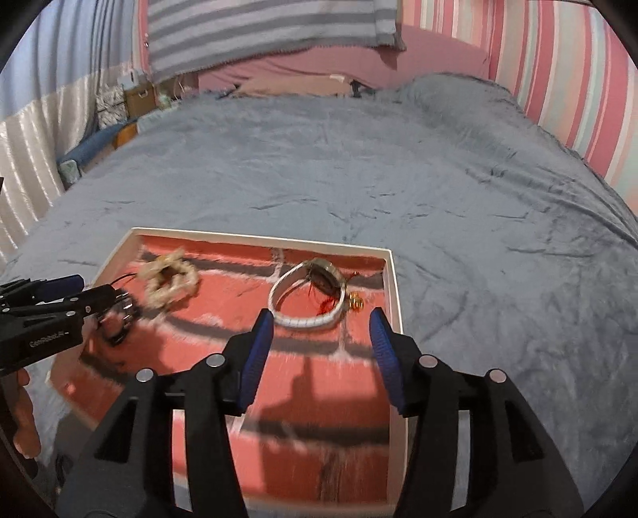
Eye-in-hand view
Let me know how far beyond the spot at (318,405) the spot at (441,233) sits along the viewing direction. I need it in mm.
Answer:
Roughly 156 millimetres.
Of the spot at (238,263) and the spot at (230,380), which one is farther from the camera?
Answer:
The spot at (238,263).
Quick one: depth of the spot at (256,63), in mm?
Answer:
Roughly 1181 millimetres.
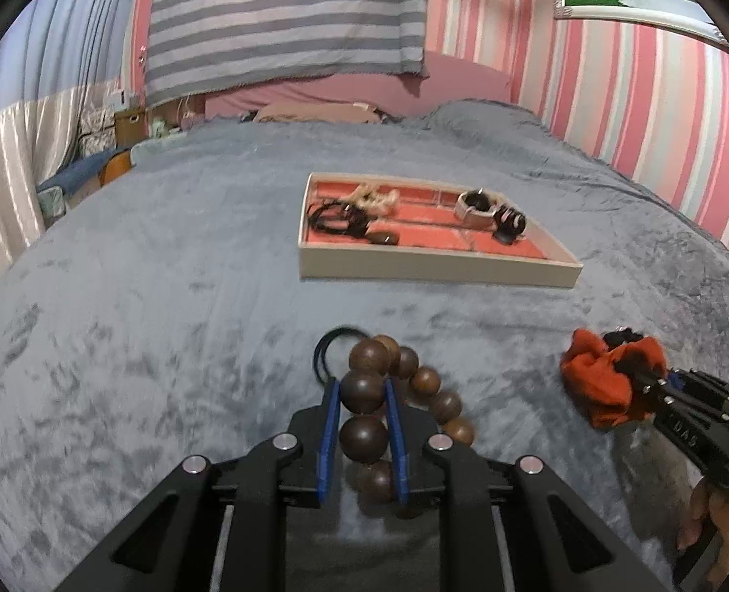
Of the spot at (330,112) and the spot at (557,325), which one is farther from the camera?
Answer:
The spot at (330,112).
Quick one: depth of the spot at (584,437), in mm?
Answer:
Roughly 153 millimetres.
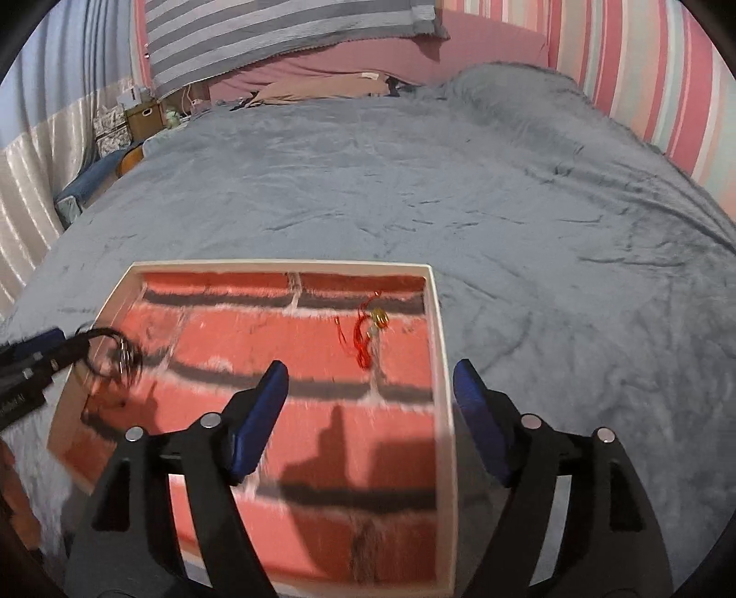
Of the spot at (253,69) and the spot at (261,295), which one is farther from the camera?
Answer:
The spot at (253,69).
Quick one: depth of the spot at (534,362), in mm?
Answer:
Roughly 204 millimetres.
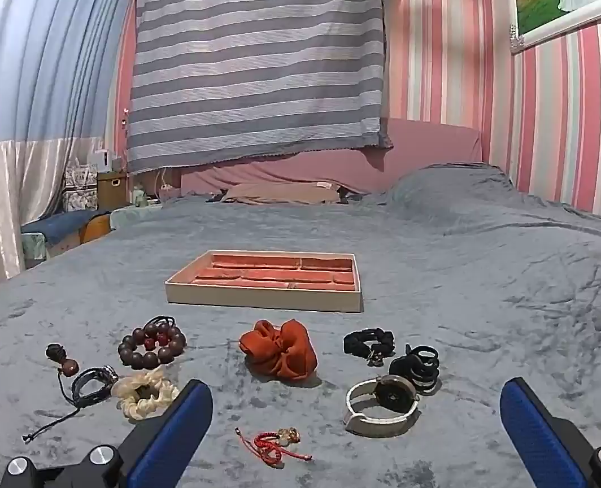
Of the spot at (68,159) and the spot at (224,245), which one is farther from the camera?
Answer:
The spot at (68,159).
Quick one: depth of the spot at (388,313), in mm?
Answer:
Roughly 527 millimetres.
